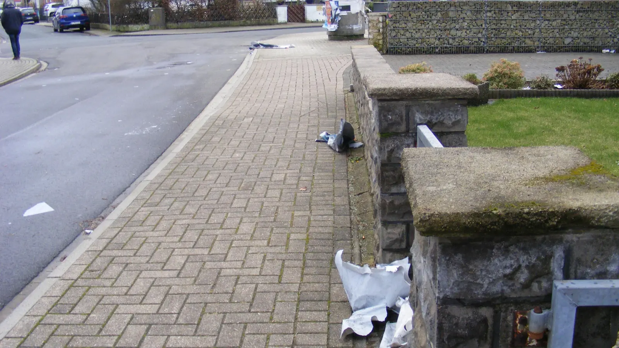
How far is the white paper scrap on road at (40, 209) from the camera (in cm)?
656.2
